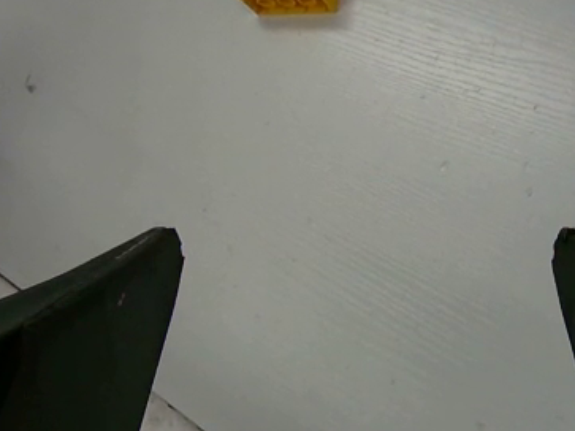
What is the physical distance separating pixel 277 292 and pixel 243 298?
1.01 inches

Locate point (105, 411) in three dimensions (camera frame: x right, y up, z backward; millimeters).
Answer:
(-32, -34, -118)

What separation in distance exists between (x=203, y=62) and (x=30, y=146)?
0.169m

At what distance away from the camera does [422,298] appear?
1.196ft

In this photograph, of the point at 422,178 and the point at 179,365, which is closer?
the point at 422,178

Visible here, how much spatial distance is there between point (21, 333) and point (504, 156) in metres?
0.313

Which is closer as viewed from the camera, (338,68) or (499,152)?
(499,152)

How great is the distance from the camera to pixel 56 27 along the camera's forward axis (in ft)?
1.791

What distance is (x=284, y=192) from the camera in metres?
0.417

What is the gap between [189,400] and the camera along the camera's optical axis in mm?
425

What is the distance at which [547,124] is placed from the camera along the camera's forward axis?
345 mm

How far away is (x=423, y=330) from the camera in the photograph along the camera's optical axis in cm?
36.1

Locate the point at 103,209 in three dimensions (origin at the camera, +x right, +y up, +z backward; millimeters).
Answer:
(-135, 5, -485)

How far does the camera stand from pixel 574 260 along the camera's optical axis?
12.8 centimetres

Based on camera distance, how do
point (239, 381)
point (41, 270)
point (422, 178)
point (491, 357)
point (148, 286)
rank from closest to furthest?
point (148, 286) < point (491, 357) < point (422, 178) < point (239, 381) < point (41, 270)

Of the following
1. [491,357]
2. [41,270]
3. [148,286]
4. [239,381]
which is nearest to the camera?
[148,286]

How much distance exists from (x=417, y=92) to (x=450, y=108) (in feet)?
0.081

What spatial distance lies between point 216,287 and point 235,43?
0.175 metres

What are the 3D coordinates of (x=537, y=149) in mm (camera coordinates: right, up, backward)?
(145, 37, -345)

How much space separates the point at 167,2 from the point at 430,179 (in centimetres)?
26.3

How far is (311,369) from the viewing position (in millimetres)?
390

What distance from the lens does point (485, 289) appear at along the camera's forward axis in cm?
34.8

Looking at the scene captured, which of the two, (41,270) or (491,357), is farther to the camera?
(41,270)
